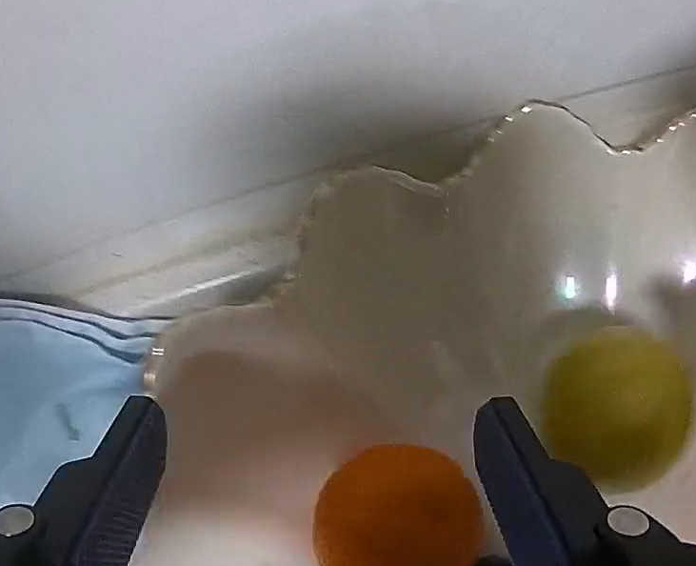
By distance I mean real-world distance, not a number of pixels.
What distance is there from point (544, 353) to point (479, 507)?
56mm

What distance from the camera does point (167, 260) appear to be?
18.1cm

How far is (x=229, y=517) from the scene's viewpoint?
14.5 centimetres

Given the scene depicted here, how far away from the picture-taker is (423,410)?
0.566 ft

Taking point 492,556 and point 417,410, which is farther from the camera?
point 417,410

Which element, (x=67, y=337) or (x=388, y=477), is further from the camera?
(x=67, y=337)

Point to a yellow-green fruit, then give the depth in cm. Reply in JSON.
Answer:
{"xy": [619, 404], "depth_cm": 14.1}

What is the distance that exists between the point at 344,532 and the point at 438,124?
120 millimetres

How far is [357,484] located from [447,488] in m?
0.02

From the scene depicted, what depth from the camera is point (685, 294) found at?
0.554 feet

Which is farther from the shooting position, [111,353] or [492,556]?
[111,353]

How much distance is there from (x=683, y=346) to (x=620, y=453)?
0.178 ft

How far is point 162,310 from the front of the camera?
7.31 inches

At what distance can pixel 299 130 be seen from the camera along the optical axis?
16.1 centimetres

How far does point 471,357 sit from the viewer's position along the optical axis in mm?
176

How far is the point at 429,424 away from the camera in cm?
17.3

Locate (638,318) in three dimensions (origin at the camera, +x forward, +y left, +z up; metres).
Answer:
(0.174, -0.095, -0.012)

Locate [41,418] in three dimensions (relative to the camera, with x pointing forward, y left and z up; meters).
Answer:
(0.188, 0.110, -0.050)
